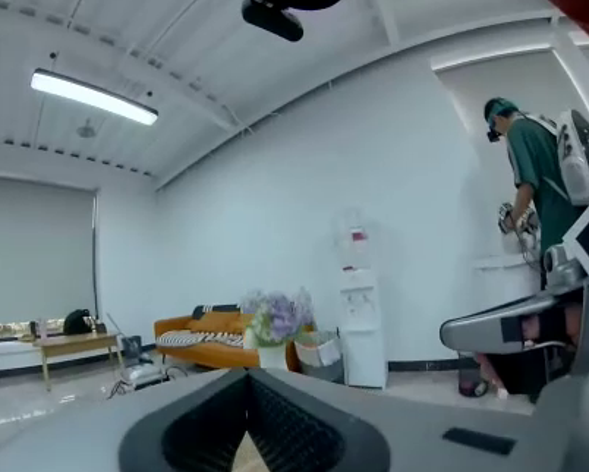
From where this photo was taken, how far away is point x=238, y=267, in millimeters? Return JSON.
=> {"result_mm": 2407}
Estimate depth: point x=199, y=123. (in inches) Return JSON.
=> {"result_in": 96.0}
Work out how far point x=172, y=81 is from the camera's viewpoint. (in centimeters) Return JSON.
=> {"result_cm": 167.2}
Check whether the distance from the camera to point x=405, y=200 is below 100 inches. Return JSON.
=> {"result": true}
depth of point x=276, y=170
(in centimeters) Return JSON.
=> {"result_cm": 232.0}
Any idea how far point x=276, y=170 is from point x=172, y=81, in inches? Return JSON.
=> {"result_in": 53.6}
